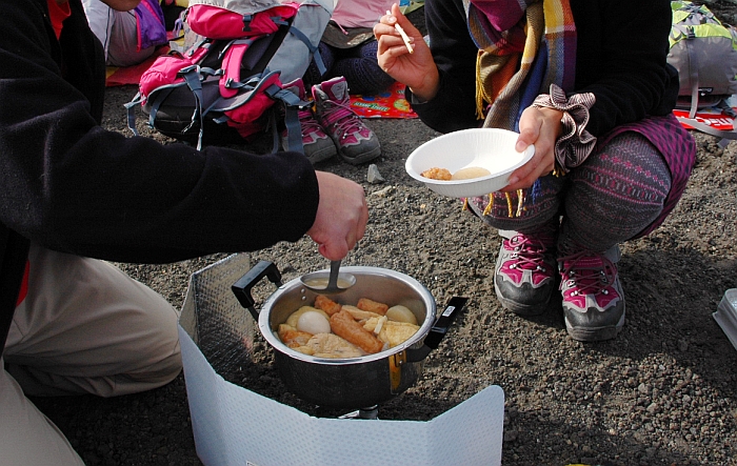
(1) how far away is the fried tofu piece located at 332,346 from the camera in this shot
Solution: 121.2 cm
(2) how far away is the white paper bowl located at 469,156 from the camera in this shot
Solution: 135.9 cm
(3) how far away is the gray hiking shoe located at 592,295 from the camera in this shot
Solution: 143.6 cm
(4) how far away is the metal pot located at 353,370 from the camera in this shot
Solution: 113.4 cm
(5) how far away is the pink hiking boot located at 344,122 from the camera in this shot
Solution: 200.8 cm
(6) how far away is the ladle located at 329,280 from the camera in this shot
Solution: 127.3 cm
